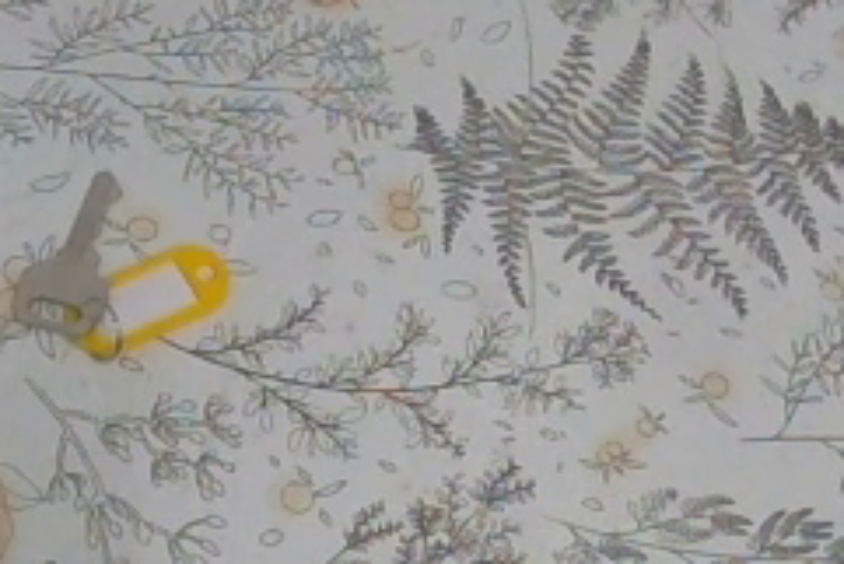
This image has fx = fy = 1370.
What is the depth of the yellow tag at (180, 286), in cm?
39.0
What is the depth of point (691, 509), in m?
0.40
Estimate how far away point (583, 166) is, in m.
0.42
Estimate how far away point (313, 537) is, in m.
0.37
